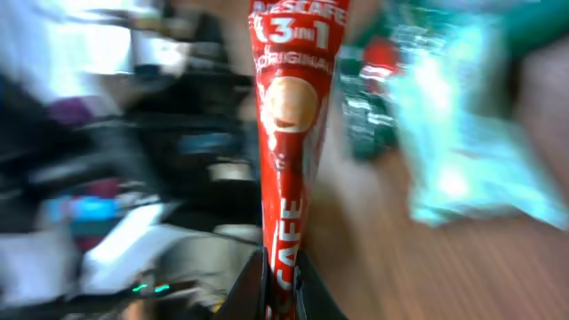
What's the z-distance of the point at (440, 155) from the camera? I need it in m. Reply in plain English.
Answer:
Depth: 0.183 m.
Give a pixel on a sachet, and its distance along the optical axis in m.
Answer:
(289, 133), 0.078 m
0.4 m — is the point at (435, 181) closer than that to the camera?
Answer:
Yes.
